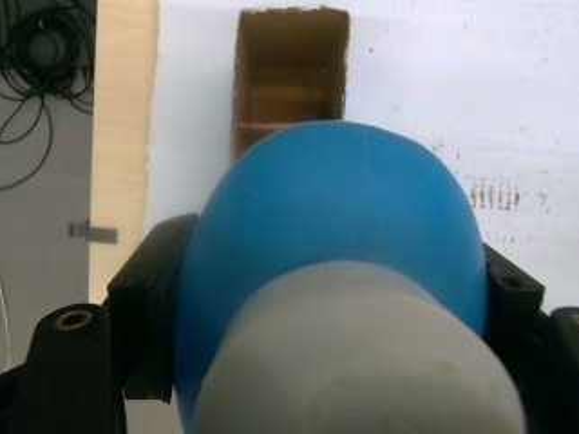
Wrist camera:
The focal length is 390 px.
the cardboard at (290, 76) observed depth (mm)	503
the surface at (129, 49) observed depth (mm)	517
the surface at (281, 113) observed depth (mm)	506
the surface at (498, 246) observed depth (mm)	530
